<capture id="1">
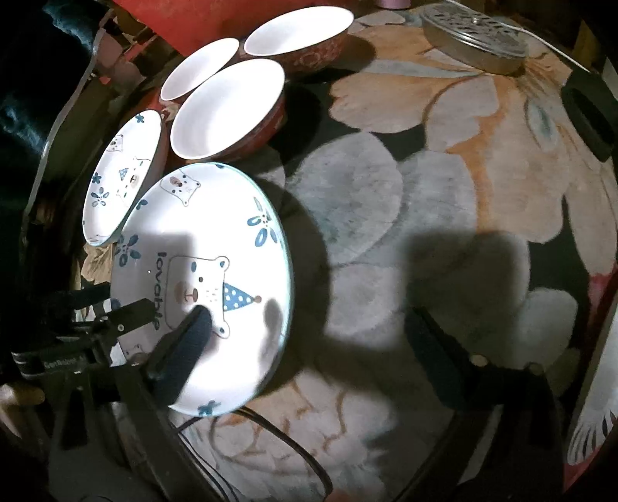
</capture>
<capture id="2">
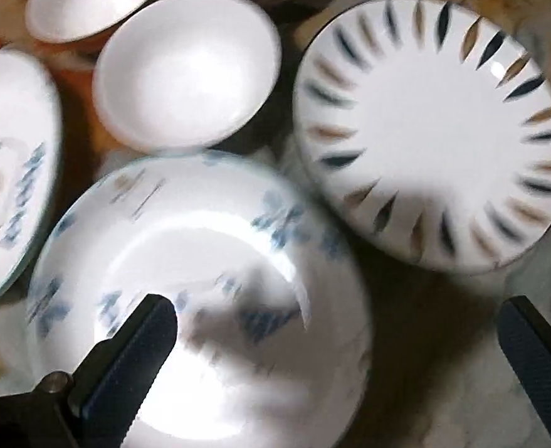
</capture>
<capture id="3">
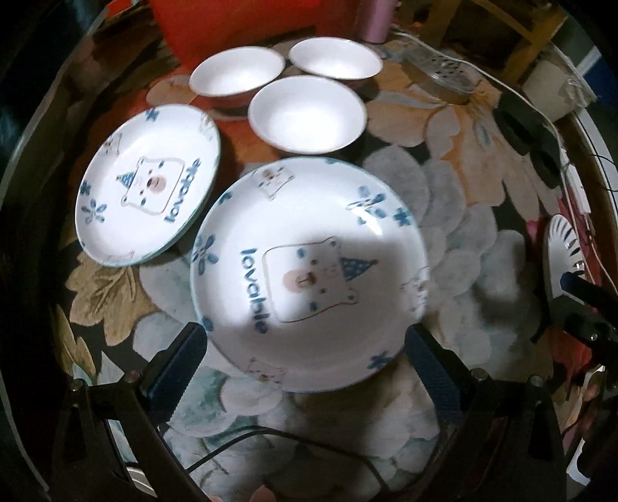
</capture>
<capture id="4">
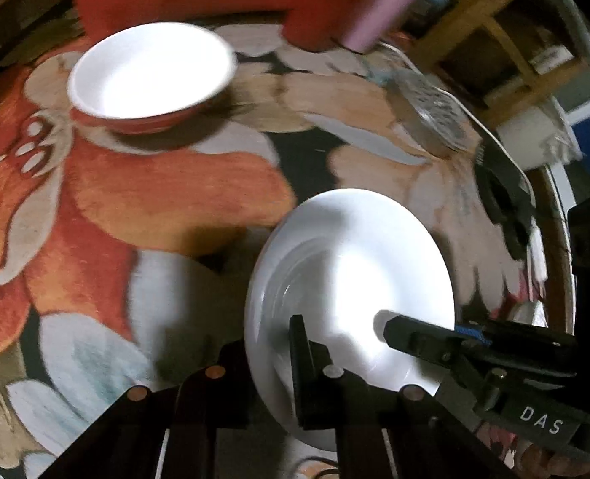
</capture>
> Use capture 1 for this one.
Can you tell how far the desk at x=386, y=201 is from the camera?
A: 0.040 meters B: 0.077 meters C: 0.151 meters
C
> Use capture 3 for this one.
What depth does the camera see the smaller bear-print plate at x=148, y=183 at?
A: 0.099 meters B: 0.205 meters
B
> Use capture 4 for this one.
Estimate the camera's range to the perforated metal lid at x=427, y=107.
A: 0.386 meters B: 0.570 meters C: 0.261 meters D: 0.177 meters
C
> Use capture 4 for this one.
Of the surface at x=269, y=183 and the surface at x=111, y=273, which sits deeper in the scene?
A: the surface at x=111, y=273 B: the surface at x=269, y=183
B
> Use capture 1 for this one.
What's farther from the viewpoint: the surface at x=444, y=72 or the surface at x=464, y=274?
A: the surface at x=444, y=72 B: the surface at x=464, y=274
A
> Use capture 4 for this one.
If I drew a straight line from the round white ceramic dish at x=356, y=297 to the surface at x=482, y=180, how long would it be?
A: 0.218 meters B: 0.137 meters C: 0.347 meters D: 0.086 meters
C
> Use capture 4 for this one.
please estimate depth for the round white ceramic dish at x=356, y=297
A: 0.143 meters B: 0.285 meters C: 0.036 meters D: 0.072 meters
A
